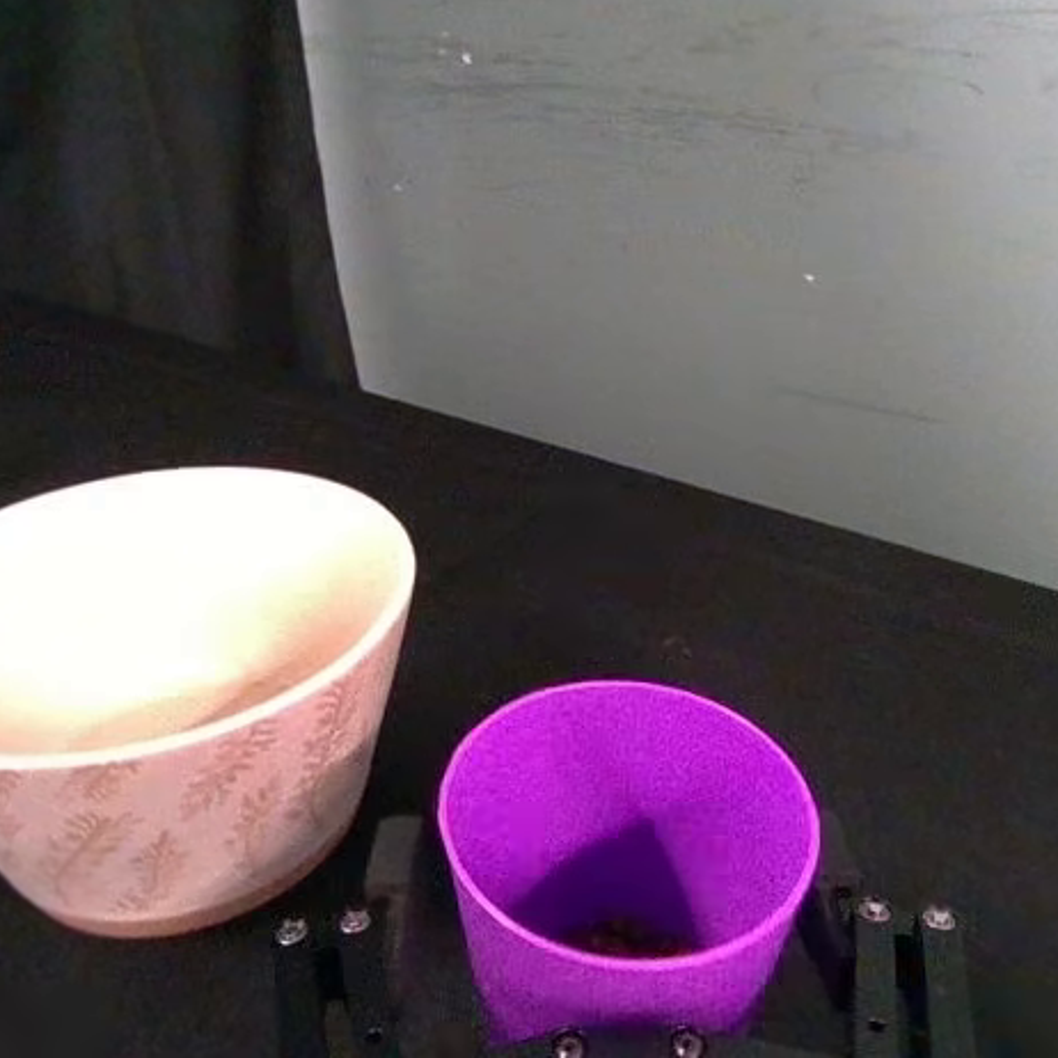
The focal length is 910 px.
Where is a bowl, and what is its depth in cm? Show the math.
Position in the image: (136, 649)
Opposite edges: (7, 508), (339, 840)
Span in the image = sqrt((339 - 7)^2 + (840 - 508)^2) = 470 px
True span ≈ 13.3 cm
Distance = focal length * true span / span in the image = 910 * 13.3 / 470 = 25.8 cm
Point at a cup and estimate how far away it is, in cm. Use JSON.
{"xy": [626, 839], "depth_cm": 16.4}
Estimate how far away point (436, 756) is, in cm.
29.0
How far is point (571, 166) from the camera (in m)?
0.748
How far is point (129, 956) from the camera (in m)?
0.222
